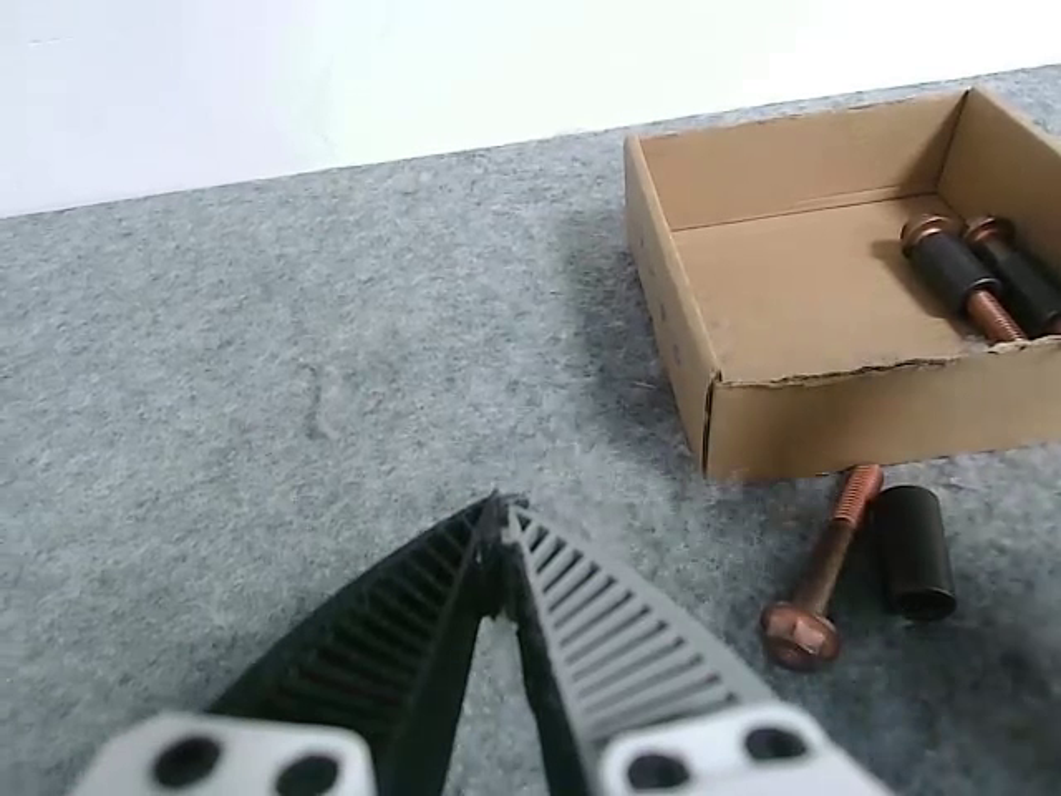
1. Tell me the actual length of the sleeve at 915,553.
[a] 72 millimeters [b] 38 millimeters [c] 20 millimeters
[b]
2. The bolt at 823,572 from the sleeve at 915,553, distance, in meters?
0.025 meters.
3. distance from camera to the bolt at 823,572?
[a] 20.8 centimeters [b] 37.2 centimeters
[a]
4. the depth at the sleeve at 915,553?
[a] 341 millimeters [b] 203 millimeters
[b]
